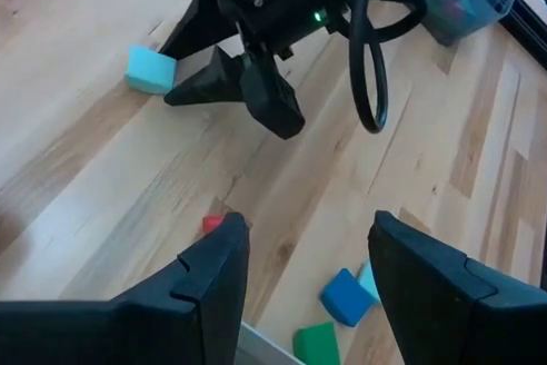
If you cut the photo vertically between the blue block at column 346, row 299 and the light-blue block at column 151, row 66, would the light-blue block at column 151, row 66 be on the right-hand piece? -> no
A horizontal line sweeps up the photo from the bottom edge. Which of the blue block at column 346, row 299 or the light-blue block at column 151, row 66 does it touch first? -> the blue block
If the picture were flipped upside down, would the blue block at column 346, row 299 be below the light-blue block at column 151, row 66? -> no
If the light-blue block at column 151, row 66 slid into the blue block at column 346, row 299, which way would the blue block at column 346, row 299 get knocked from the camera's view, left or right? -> right
